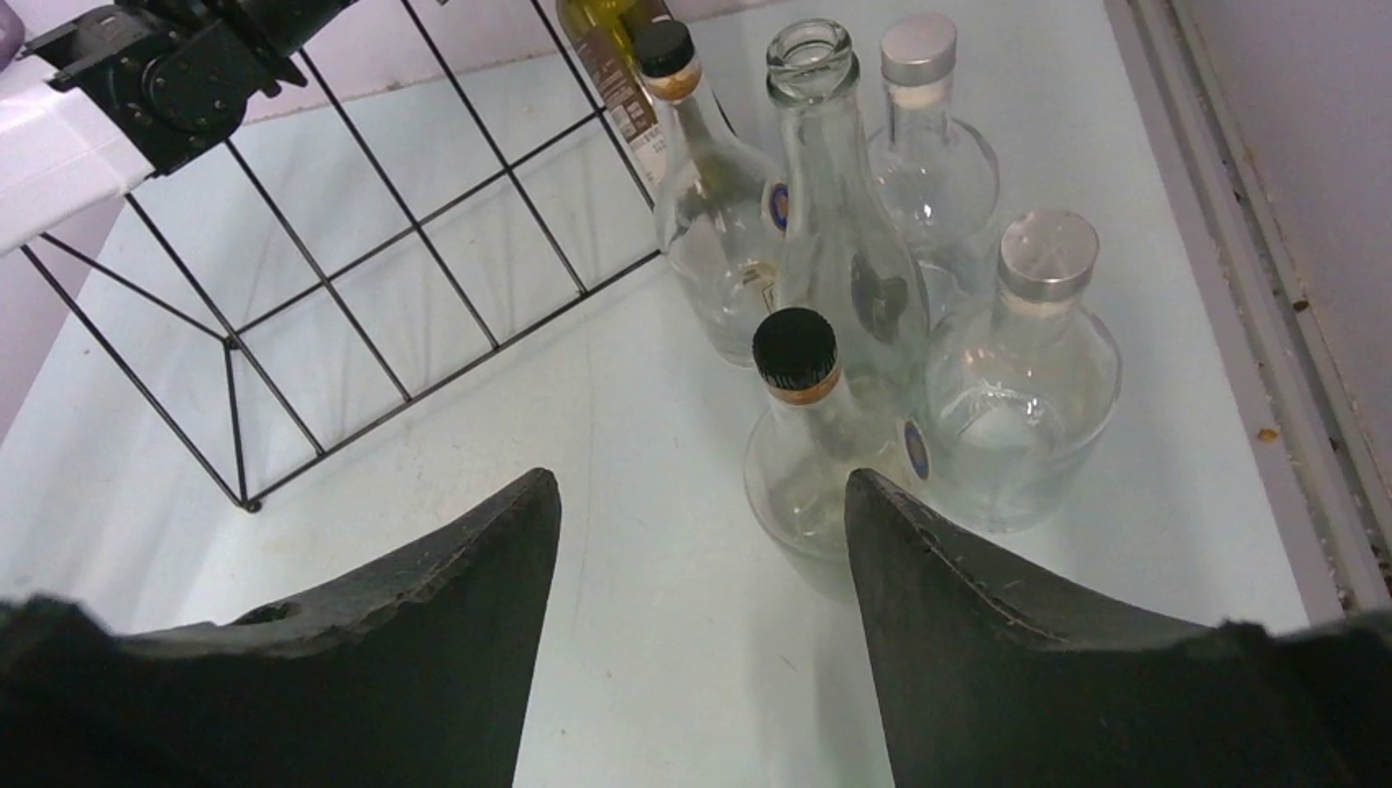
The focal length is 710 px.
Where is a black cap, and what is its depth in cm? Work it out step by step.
Location: (795, 337)
Opposite edges: (752, 348), (836, 348)
Size in pixels = 836 - 752 = 84 px
True size ≈ 2.8 cm
Distance from the camera = focal length · true size / size in pixels = 710 · 2.8 / 84 = 23.7 cm
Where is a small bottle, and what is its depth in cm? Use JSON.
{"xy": [819, 439], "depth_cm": 27.7}
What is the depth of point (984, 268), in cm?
41.7
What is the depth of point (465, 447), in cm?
57.0
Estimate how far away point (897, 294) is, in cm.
33.1
